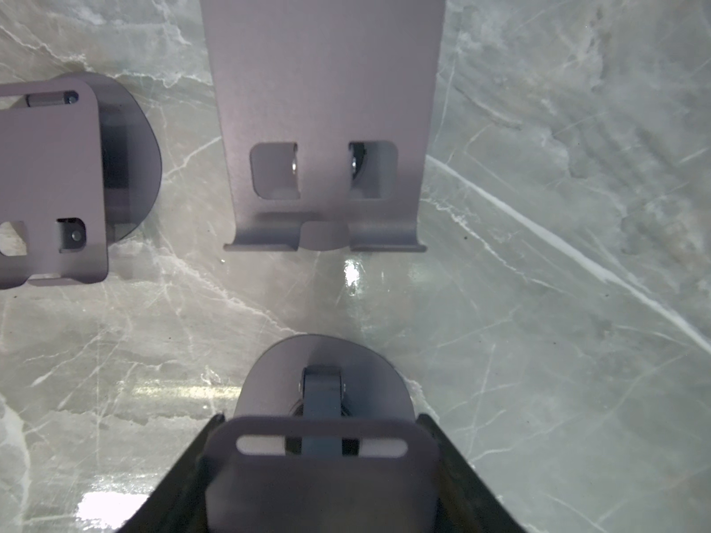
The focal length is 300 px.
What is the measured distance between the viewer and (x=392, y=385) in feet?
0.479

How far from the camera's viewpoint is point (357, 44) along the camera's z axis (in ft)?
0.246

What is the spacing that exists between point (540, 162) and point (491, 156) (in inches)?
0.92

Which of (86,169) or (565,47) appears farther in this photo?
(565,47)

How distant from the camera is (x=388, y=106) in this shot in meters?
0.082

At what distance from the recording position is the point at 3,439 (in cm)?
13.1

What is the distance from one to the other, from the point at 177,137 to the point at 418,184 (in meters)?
0.123

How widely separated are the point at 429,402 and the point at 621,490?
0.316ft

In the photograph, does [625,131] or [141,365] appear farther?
[625,131]

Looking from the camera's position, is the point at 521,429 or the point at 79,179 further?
the point at 521,429

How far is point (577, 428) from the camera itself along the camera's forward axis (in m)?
0.156

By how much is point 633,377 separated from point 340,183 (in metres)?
0.167

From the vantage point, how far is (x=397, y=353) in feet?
0.487

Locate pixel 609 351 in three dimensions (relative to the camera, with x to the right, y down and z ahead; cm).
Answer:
(11.9, 3.7, 15.7)

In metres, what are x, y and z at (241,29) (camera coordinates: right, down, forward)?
(-0.029, -0.055, 0.071)

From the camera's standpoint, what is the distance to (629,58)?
158 mm

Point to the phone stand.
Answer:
[321, 475]

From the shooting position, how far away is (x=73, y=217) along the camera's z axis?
116mm
